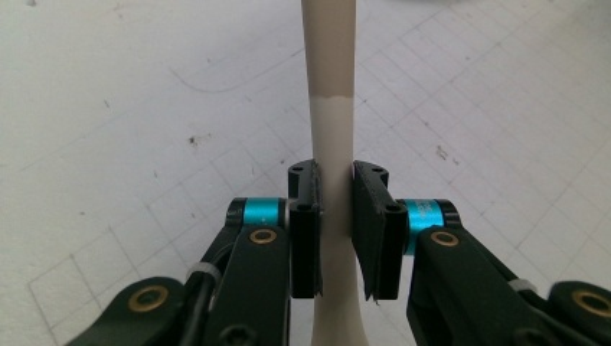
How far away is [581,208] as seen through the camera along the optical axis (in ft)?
0.588

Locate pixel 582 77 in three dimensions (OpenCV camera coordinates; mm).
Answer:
(200, -68, 222)

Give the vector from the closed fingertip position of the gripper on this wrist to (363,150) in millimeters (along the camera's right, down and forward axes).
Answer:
(24, -19, 69)

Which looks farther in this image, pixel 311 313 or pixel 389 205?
pixel 311 313

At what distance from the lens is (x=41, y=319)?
13.4 cm

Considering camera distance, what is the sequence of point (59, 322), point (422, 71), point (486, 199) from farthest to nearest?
point (422, 71), point (486, 199), point (59, 322)

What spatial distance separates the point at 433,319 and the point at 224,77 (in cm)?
17.4

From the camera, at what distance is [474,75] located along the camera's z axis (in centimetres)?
21.3

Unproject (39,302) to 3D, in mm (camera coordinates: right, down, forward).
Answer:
(-117, 58, 137)

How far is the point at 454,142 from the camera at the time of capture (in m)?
0.190

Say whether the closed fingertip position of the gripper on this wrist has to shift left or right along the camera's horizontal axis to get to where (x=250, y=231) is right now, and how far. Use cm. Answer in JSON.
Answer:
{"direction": "left", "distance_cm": 2.3}

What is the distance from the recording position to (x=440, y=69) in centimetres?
21.2

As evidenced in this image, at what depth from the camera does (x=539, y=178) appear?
185mm

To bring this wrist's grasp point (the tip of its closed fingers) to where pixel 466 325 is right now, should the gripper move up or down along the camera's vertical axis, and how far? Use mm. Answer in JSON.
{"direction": "down", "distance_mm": 18}

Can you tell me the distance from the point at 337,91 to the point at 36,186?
16.4 centimetres

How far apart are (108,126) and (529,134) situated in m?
0.254

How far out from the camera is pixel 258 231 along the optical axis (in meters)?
0.071

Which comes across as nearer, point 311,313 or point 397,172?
point 311,313

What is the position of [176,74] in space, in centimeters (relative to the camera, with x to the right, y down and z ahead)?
(-7.9, -6.0, 19.2)

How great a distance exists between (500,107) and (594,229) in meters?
0.088

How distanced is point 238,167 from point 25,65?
0.477ft

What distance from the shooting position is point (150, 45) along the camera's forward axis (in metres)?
0.199

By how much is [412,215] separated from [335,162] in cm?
2.5

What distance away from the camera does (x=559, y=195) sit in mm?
182

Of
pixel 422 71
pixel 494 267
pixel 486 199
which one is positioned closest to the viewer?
pixel 494 267

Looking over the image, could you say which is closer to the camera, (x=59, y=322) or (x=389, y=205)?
(x=389, y=205)

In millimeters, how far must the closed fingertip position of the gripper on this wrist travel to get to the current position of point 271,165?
68
